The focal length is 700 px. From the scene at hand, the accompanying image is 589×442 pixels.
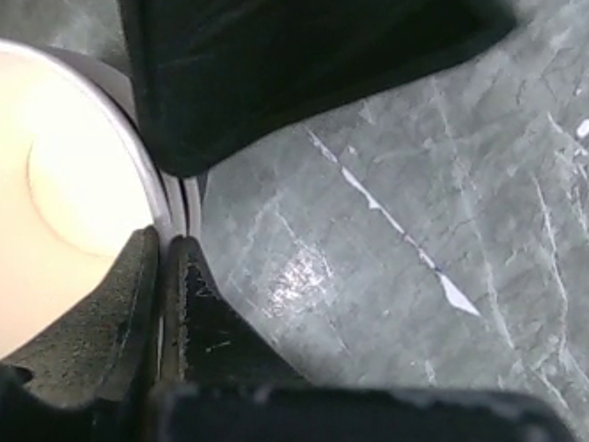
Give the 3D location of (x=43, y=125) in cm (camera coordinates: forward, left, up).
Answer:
(20.4, 7.7, 2.9)

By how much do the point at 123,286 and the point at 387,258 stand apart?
0.209 meters

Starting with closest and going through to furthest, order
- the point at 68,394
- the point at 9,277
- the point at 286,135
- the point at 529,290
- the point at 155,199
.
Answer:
1. the point at 68,394
2. the point at 155,199
3. the point at 9,277
4. the point at 286,135
5. the point at 529,290

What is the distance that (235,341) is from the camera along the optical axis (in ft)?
0.290

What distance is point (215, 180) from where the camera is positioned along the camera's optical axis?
0.951 feet

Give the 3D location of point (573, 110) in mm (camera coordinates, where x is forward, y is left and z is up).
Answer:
(301, -114, 46)

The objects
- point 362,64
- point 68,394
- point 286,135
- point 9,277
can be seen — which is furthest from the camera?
point 286,135

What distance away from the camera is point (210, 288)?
0.358 ft

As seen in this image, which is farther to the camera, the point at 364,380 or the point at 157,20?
the point at 364,380

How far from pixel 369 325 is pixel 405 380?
0.030 metres

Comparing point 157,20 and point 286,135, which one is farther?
point 286,135

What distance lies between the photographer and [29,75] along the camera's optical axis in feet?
0.580

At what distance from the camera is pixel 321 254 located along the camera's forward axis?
11.87 inches

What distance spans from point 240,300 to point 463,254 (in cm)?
9.7

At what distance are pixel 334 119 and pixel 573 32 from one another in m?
0.103

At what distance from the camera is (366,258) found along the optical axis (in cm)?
30.4

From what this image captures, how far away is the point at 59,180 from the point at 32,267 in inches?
1.13

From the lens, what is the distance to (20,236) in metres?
0.205

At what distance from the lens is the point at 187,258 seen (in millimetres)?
123

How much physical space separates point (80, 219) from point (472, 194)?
0.167 meters

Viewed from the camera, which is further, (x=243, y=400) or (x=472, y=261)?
(x=472, y=261)

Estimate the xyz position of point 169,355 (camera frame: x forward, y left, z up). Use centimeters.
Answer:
(8.4, 1.5, -1.6)

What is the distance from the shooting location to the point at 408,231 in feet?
0.997
